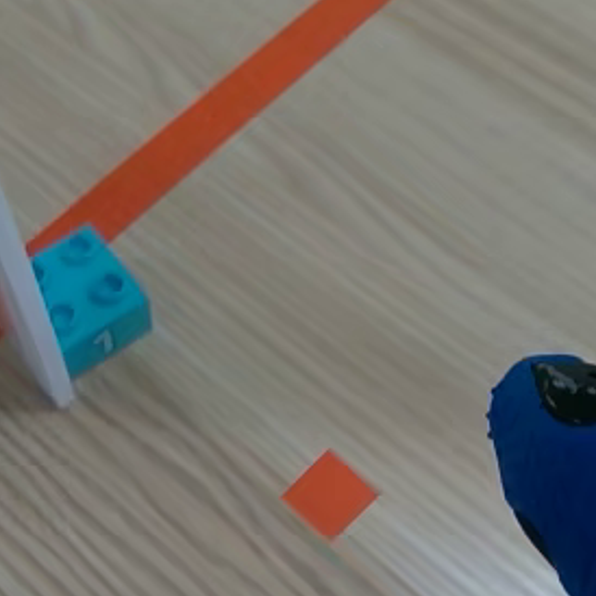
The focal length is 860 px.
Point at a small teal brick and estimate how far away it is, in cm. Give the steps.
Pixel: (90, 301)
Endpoints: (54, 245), (117, 351)
Size in the image = √((117 − 54)² + (351 − 245)²) = 123 px
True size ≈ 3.7 cm
Depth = focal length × true size / size in the image = 860 × 3.7 / 123 = 25.9 cm
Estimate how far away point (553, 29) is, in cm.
30.7
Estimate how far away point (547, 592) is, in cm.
22.4
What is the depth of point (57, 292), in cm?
24.6
